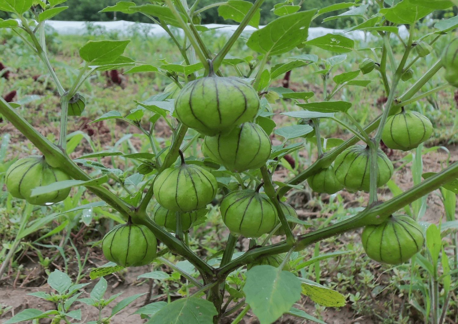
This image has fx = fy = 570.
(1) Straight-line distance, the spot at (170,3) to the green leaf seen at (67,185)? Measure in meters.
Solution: 0.110 m
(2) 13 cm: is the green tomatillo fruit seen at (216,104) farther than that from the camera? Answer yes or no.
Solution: yes
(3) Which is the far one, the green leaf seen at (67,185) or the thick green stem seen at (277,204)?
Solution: the thick green stem
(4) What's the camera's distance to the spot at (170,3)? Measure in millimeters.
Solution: 304 mm
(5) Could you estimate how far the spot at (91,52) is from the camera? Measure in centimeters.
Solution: 34.8 cm
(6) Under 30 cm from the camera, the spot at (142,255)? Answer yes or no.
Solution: no
